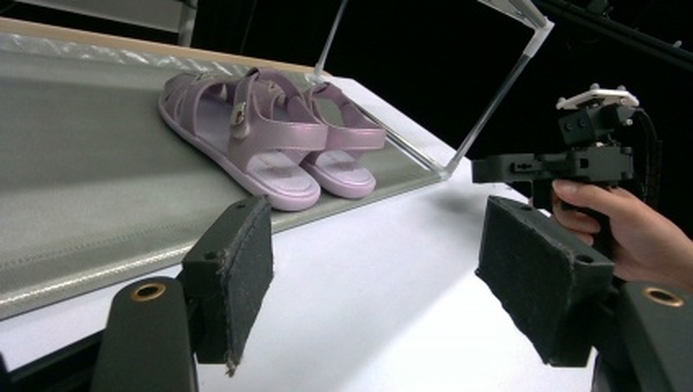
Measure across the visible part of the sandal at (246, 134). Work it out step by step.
True size ~ 8.2 cm
Edge pixels: (222, 165), (290, 82)
Size in the image = sqrt((290 - 222)**2 + (165 - 82)**2) = 107 px
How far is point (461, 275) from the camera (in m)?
0.286
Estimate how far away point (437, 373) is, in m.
0.197
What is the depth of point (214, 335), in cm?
7.2
